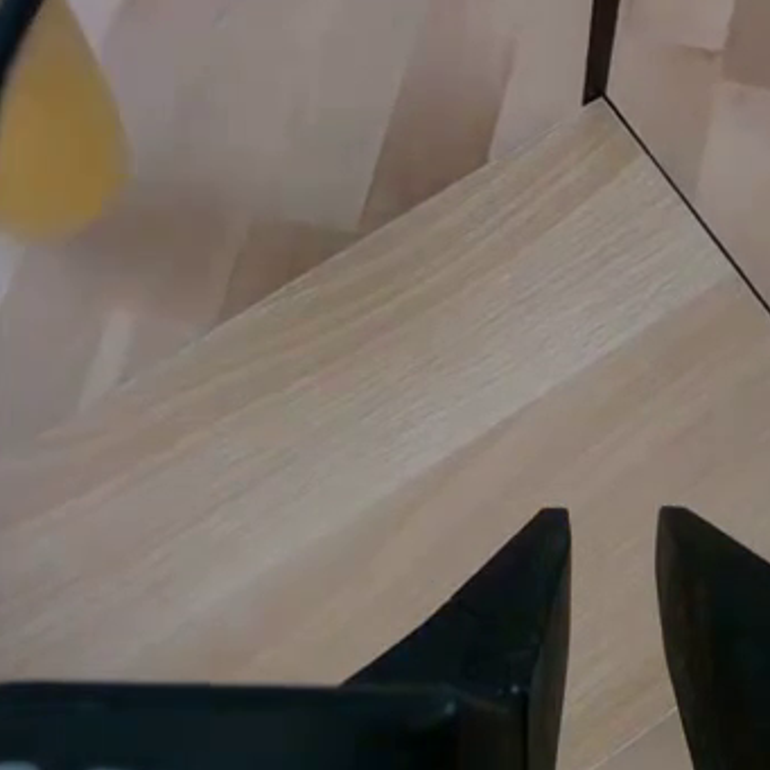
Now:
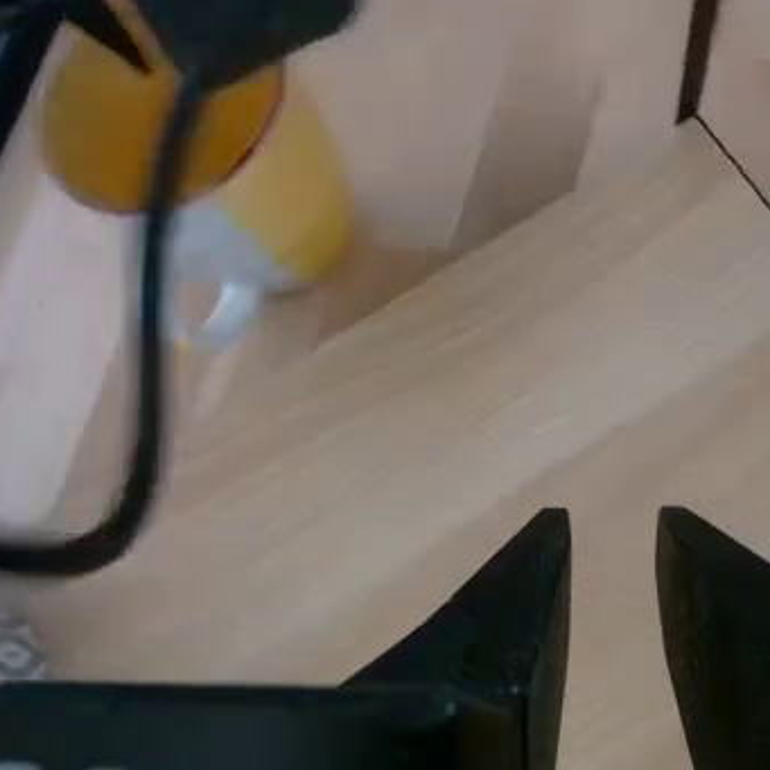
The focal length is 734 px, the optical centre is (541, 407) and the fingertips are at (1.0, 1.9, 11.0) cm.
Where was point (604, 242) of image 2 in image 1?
[512, 220]
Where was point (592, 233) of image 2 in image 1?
[502, 211]
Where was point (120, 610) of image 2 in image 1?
out of view
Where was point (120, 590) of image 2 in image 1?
out of view
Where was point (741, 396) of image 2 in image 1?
[648, 375]
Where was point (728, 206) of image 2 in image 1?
[636, 187]
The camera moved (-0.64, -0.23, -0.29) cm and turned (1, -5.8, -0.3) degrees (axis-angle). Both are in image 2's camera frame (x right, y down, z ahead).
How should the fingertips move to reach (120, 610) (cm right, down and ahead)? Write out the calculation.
Same point in image 1: out of view, so can't triangulate
Depth by eye ≈ 26.4 cm
Right of the camera ≈ -15.3 cm
Down from the camera ≈ 7.4 cm
From the fingertips = (right, down, depth) − fingertips = (-15.3, 7.4, 26.4) − (1.0, 1.9, 11.0) = (-16.3, 5.5, 15.4) cm
Between the fingers? no
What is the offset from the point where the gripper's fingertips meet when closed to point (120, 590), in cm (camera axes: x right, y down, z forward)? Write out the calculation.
Same point in image 1: out of view, so can't triangulate
Depth by eye ≈ 26.7 cm
Right of the camera ≈ -15.5 cm
Down from the camera ≈ 6.8 cm
From the fingertips = (right, down, depth) − fingertips = (-15.5, 6.8, 26.7) − (1.0, 1.9, 11.0) = (-16.5, 4.9, 15.7) cm
Between the fingers? no
